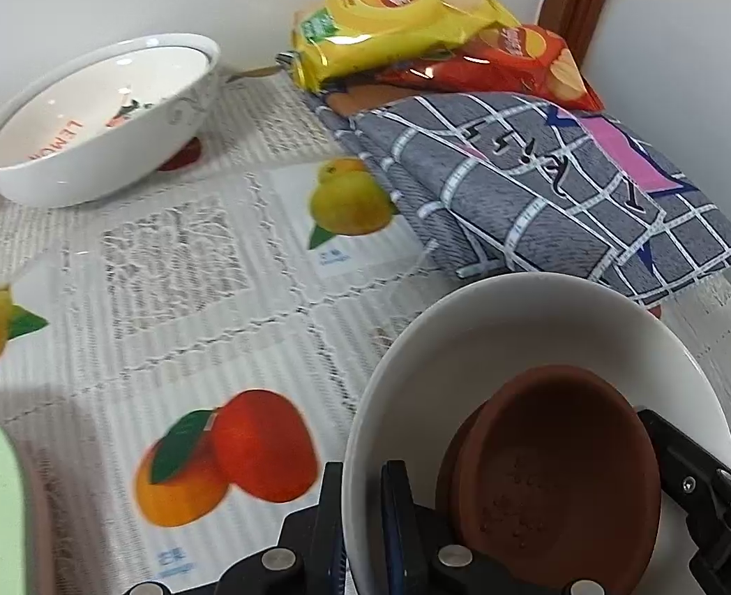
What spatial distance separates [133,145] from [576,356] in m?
0.245

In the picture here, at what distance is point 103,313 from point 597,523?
24.2cm

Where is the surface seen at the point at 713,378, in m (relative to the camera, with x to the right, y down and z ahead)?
(0.238, 0.044, 0.218)

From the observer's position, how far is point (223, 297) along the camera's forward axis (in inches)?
8.42

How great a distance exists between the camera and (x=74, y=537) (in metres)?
0.134

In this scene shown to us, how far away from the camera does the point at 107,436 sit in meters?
0.164

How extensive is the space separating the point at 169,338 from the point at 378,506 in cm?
14.7

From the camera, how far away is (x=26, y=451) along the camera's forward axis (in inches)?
5.96

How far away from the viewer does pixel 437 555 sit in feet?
0.232

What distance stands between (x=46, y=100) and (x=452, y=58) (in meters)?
0.347

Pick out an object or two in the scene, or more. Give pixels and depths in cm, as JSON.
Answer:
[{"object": "grey swirl", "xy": [174, 110], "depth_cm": 21.9}, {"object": "shiny plastic tablecloth", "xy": [175, 258], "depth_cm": 22.6}]

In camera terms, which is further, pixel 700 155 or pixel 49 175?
pixel 700 155

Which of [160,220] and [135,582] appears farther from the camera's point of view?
[160,220]

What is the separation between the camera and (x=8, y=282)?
0.678 feet

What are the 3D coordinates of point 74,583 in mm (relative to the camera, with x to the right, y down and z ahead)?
(-128, 116, 121)

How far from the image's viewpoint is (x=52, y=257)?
0.216 meters

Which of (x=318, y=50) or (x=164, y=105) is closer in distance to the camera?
(x=164, y=105)

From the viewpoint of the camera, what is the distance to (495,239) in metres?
0.200
